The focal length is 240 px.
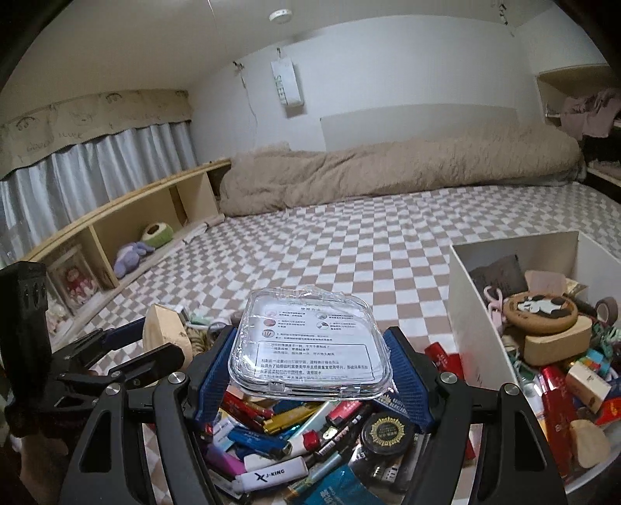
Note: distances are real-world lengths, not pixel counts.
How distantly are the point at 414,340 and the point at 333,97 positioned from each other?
1236 millimetres

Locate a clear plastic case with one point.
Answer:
(308, 348)

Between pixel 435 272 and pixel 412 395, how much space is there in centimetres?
39.6

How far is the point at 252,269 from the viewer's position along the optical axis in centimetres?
62.0

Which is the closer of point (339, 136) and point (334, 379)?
point (334, 379)

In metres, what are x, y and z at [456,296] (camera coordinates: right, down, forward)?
(0.178, 0.037, 0.260)

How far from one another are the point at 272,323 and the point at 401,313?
28.7 centimetres

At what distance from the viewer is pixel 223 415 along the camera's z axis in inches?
9.33

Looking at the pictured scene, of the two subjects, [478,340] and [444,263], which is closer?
[478,340]

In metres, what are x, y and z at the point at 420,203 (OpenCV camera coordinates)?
(0.369, -0.220, 0.750)

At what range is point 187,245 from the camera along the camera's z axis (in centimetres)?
91.1

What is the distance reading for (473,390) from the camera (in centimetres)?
6.6

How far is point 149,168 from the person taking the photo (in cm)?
102.2

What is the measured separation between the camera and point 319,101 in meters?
1.060

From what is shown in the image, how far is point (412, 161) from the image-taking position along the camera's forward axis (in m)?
0.856

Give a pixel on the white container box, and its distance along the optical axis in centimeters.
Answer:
(471,311), 19.8 centimeters

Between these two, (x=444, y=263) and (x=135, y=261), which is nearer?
(x=444, y=263)

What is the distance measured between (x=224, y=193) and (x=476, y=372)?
1.255 m

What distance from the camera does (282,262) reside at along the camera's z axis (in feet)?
2.015
